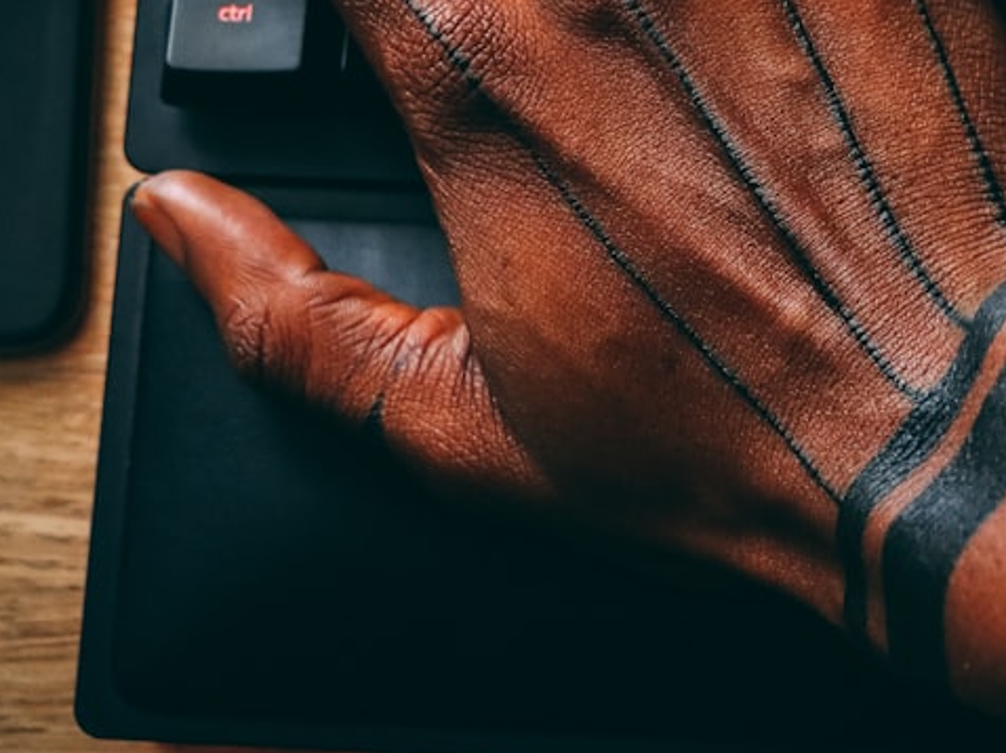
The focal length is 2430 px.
The distance between the lens and the ctrl key @ x=234, y=36 is 390 mm.
The distance between the lens and the surface at x=579, y=95 is 388 mm.
The distance between the lens and the surface at x=659, y=451 is 380 mm.
The distance between the lens and the surface at x=451, y=514 is 390 mm.
The distance between the lens and the surface at x=838, y=505 is 372 mm.
The distance of the surface at x=659, y=451 from the ctrl key @ x=234, y=36 is about 95 mm.
The distance separating the surface at x=451, y=514 and the surface at x=838, y=505 is roughly 64 mm.
